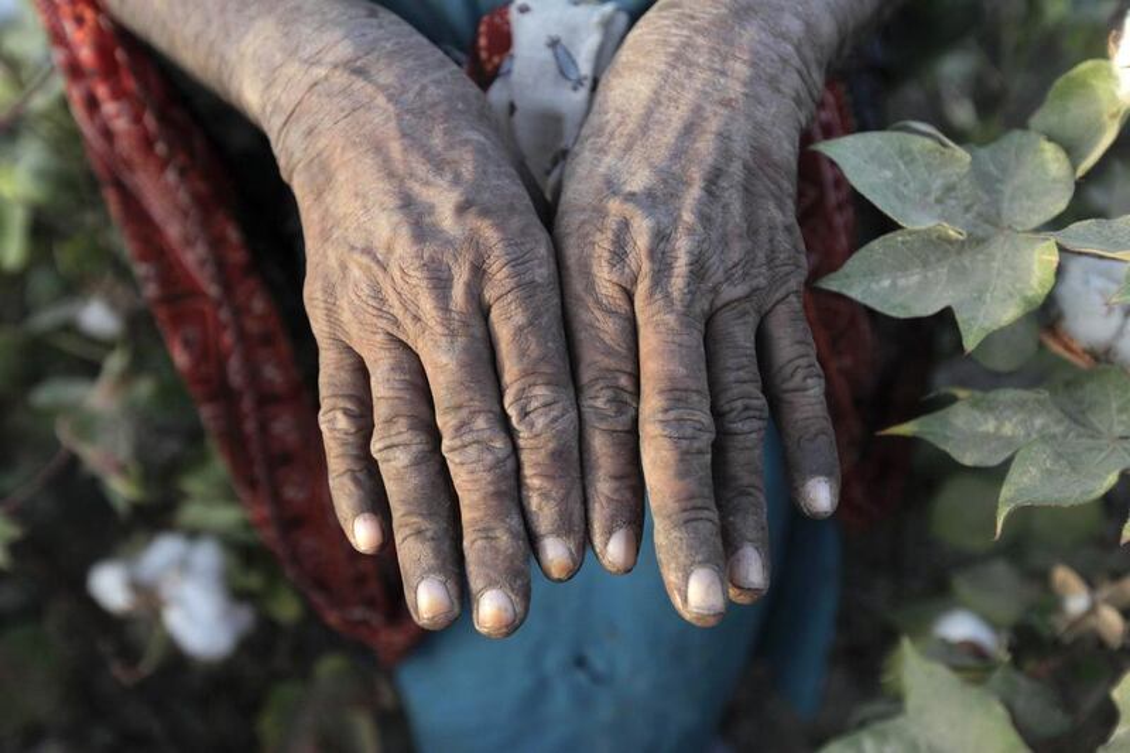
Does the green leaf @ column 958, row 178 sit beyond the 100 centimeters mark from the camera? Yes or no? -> no
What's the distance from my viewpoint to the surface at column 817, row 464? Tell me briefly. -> Close to 51.1 centimeters.
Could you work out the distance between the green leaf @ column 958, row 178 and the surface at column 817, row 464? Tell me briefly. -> Looks like 9.7 centimeters.
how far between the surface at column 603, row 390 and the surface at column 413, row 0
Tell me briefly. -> Roughly 19.3 centimeters.
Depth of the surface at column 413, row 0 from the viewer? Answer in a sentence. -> I'd say 61.1 centimeters.
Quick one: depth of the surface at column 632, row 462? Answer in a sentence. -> The depth is 49.8 centimeters.
